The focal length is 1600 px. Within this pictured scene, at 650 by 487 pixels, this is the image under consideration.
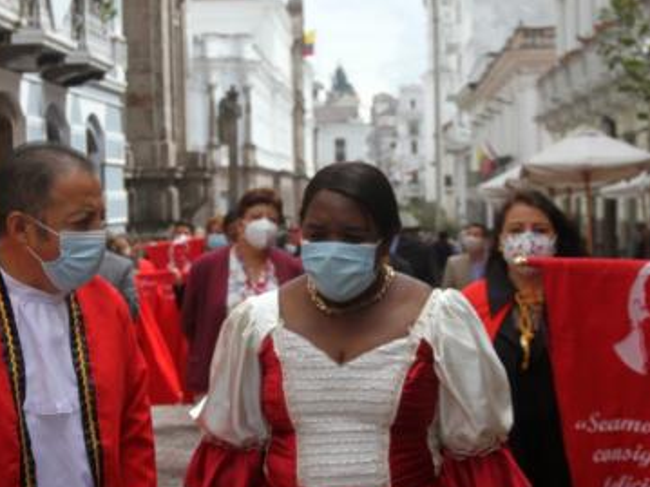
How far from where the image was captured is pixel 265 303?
144 inches

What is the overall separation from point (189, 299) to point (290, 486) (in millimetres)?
5269

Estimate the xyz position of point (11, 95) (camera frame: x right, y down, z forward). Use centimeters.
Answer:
(-416, -197, 2125)

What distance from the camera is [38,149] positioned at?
12.3 feet

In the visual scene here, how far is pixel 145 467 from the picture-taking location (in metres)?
3.80

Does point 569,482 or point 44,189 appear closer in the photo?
point 44,189

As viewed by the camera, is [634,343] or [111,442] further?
[634,343]

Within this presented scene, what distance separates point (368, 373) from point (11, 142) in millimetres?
19214

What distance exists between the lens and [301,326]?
3.59m

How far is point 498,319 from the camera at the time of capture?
4.89 metres

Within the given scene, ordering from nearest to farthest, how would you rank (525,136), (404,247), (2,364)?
(2,364) < (404,247) < (525,136)

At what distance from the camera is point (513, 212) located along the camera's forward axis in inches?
203

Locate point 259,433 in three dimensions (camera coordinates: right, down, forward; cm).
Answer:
(-15, 43, 362)

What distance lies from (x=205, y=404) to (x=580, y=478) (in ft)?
5.37

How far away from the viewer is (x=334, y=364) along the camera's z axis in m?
3.50

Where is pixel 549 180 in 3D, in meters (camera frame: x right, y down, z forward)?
(2.53, -0.71, 17.98)

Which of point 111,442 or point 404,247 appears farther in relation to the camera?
point 404,247

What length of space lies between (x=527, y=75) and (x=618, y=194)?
26997mm

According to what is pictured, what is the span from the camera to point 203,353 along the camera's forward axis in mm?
8511

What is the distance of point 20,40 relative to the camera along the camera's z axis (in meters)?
19.5

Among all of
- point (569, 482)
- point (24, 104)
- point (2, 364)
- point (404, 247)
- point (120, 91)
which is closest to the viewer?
point (2, 364)

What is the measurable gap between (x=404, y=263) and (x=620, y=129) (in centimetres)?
2007

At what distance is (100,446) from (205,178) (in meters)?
29.9
